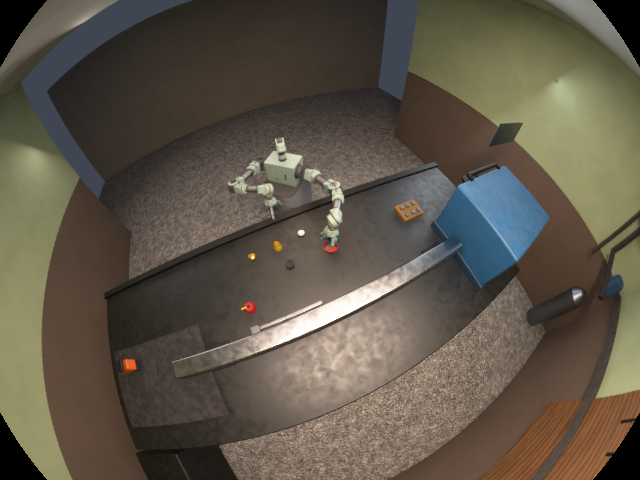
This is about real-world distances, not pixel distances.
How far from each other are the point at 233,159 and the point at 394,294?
10.925ft

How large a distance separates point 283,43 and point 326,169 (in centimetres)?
330.1

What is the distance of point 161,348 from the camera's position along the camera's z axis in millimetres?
1128

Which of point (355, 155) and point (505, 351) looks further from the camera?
point (355, 155)

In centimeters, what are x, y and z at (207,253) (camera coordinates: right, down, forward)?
(-88.6, 10.6, 156.9)

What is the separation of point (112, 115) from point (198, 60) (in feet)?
7.309

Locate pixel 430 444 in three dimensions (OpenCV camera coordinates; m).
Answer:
(1.110, 2.054, 1.305)

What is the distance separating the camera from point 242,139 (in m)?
3.722

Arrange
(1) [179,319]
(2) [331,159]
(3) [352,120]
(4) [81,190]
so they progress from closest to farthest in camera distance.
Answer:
(1) [179,319] < (4) [81,190] < (2) [331,159] < (3) [352,120]

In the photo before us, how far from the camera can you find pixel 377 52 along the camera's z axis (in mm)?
4184

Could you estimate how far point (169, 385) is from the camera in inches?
39.28

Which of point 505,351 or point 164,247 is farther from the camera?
point 164,247

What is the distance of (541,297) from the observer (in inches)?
70.36

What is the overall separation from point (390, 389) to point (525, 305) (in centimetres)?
222.5

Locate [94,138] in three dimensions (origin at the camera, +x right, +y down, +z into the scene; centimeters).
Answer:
(-509.3, -229.3, 264.3)

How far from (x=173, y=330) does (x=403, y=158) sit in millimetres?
3825

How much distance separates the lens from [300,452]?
1362 mm

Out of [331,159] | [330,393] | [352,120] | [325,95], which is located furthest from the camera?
[325,95]

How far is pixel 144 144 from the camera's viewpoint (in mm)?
3624

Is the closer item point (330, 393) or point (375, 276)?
point (330, 393)

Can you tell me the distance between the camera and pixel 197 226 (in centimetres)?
268.8

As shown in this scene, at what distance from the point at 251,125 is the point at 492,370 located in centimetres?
567.7

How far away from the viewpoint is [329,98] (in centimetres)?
461.8
